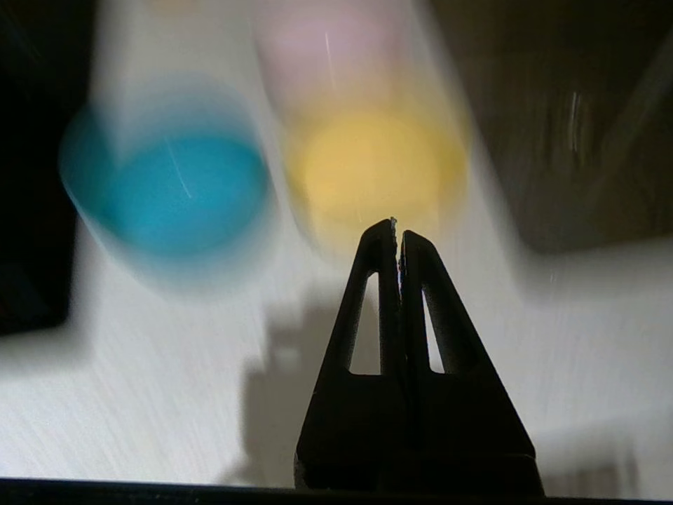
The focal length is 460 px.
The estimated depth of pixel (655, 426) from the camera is 24.2 cm.
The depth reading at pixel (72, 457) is 24.5 cm.
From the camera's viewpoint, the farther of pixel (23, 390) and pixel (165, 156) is pixel (165, 156).
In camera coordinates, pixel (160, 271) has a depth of 29.2 cm.
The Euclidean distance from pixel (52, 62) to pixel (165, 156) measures 16.2 cm.
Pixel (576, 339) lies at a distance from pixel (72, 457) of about 29.3 cm.
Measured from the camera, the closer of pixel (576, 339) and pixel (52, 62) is pixel (576, 339).
